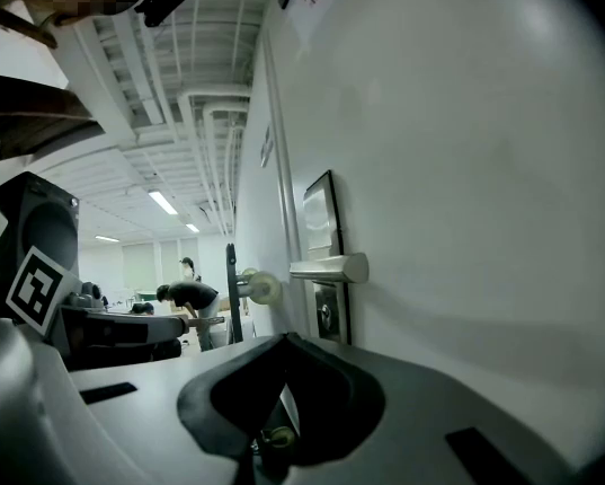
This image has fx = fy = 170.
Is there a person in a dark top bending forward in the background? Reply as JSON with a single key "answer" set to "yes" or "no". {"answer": "yes"}
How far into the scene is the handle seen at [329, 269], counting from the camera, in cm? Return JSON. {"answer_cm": 12.7}
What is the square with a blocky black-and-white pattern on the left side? A printed visual marker tag
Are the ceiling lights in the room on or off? The ceiling lights are on.
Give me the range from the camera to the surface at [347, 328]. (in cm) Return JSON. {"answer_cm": 20.9}
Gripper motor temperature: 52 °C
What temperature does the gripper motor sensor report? The gripper motor temperature is 52 °C.
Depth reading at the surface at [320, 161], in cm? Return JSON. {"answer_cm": 24.2}
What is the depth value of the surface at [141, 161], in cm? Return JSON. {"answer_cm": 163.6}
